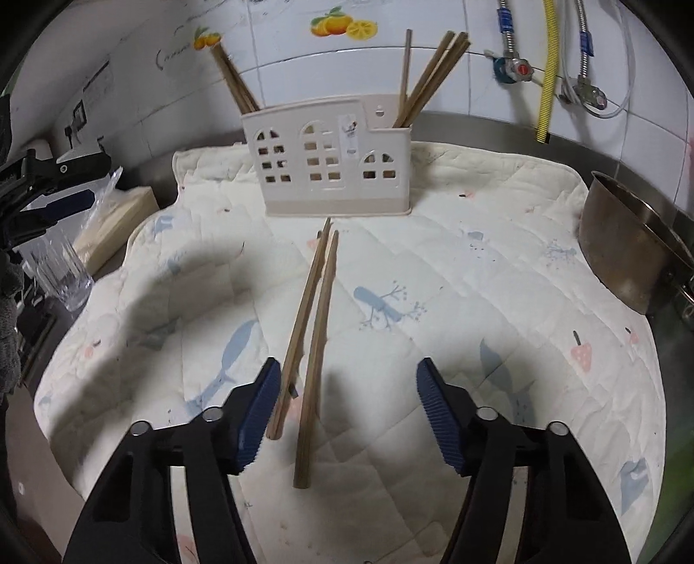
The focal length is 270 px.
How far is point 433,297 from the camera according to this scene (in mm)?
206

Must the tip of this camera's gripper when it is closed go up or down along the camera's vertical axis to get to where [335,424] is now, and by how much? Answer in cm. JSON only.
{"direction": "down", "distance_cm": 3.9}

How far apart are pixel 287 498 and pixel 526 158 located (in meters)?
0.477

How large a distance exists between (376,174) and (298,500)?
0.979 ft

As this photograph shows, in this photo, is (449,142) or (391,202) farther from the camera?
(449,142)

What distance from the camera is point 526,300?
19.1 cm

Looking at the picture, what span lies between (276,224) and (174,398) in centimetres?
23.5

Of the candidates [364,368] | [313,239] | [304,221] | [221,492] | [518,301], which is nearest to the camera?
[221,492]

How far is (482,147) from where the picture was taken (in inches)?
12.45

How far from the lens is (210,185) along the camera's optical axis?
0.419m

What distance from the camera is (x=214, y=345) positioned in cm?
19.3

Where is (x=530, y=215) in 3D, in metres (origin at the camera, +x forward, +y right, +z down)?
(0.292, 0.253, -0.110)

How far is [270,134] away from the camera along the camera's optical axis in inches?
10.03

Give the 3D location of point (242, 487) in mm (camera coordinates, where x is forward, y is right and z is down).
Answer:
(115, -59, 110)

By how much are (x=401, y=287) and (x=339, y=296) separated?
2.01 inches

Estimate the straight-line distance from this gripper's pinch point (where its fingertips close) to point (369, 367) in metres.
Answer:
0.043

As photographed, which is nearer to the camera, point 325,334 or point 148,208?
point 325,334

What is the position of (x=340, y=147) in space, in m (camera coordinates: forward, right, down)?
(0.252, -0.006, -0.156)

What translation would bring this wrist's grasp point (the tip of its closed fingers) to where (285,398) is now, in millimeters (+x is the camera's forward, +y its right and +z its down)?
(28, -39, 28)

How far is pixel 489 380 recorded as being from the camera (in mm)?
149

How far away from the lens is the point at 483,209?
0.305m

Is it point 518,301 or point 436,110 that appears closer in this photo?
point 518,301

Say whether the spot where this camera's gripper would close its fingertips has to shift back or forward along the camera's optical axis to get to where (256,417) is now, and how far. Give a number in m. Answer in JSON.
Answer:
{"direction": "back", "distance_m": 0.049}

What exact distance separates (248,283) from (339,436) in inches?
6.53

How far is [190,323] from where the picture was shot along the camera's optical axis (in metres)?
0.214

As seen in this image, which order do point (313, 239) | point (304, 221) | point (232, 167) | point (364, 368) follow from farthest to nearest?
point (232, 167) > point (304, 221) > point (313, 239) > point (364, 368)

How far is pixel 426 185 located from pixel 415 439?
0.331 meters
